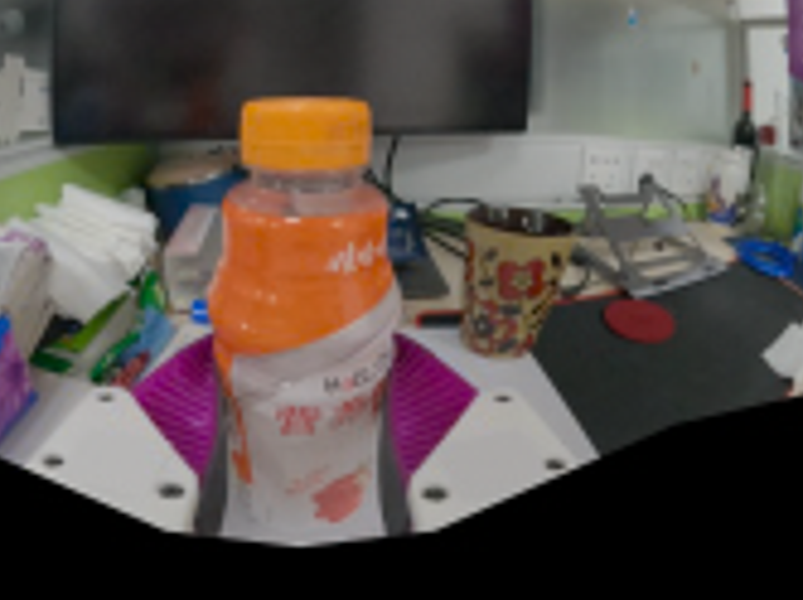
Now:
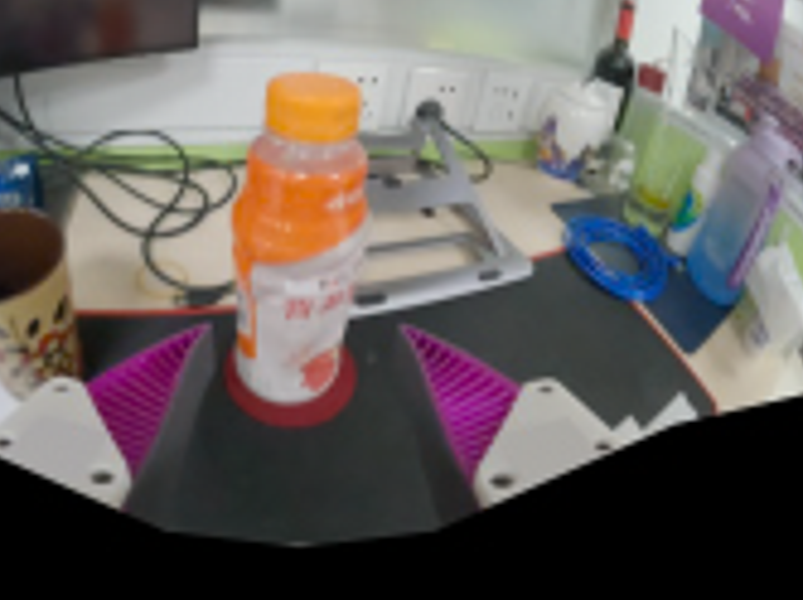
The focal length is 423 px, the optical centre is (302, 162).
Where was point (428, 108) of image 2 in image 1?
[646, 178]
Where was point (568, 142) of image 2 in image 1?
[727, 192]
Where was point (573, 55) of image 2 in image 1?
[717, 133]
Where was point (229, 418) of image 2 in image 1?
[625, 345]
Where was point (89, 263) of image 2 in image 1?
hidden
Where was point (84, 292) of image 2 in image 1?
hidden
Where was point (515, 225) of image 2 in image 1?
[707, 250]
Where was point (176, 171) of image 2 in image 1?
hidden
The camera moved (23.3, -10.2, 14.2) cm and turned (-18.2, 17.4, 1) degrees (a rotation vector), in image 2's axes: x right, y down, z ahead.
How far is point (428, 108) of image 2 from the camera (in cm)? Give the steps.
Match in image 1: (646, 178)
Lens distortion: too large to triangulate
Estimated depth ≈ 49.4 cm
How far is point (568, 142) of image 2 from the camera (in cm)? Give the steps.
Match in image 1: (727, 192)
Lens distortion: too large to triangulate
Estimated depth ≈ 47.9 cm
